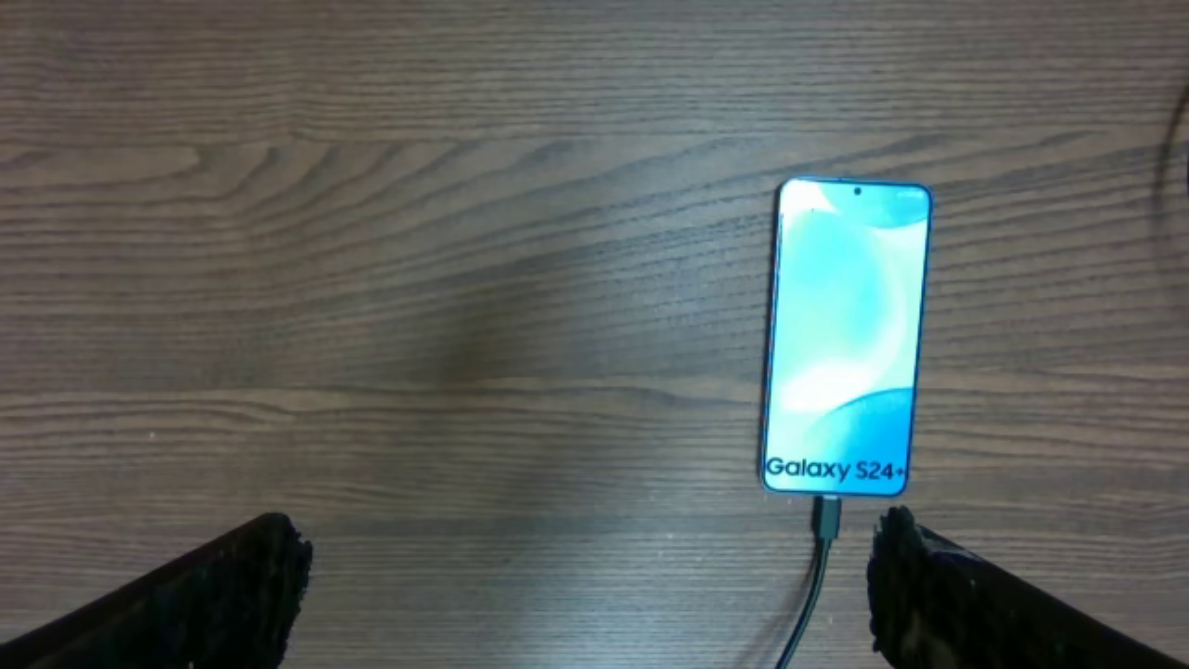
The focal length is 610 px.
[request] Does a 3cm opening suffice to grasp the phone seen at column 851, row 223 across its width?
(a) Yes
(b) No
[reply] (b)
